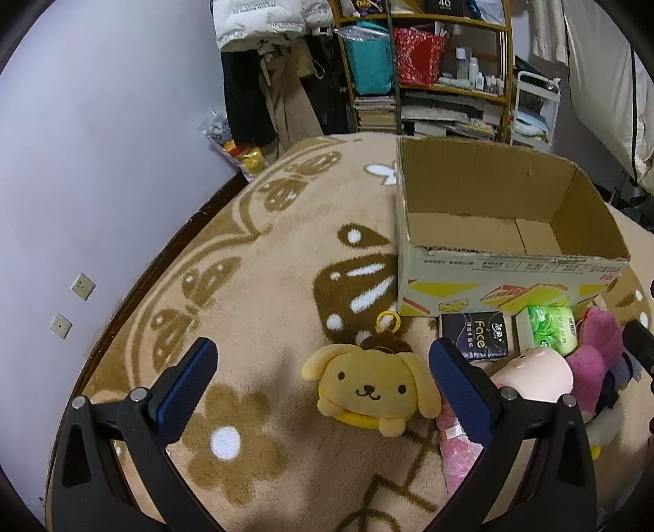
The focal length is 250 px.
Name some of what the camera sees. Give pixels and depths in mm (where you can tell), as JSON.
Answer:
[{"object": "pink roll-cake plush", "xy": [536, 377]}, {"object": "green tissue pack", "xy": [552, 330]}, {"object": "pink crinkly packet", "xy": [462, 458], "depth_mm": 128}, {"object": "black tissue pack", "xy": [476, 336], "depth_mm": 185}, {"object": "wall", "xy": [82, 164]}, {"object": "yellow dog plush", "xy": [374, 385], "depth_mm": 166}]

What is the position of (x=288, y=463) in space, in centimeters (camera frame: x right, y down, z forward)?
(-3.0, 17.0, 16.8)

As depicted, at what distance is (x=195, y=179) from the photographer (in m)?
1.03

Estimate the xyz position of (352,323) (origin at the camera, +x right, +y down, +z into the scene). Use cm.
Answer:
(2.8, 5.4, 23.9)

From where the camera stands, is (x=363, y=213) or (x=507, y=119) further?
(x=507, y=119)

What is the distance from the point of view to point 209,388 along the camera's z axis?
21.9 cm

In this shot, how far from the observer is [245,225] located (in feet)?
1.26

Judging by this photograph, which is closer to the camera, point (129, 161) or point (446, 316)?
point (446, 316)

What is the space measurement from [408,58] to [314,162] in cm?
72.6

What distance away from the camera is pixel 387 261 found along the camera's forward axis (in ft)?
0.89

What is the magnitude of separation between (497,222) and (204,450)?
42.6 centimetres

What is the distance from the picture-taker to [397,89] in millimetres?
764

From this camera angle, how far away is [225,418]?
0.20 meters

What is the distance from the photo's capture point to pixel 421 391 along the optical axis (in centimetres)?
15.6

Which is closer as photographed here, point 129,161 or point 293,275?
point 293,275

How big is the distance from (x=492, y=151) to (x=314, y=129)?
0.97 metres

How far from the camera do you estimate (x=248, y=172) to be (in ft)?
3.69

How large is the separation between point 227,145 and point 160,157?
0.31m
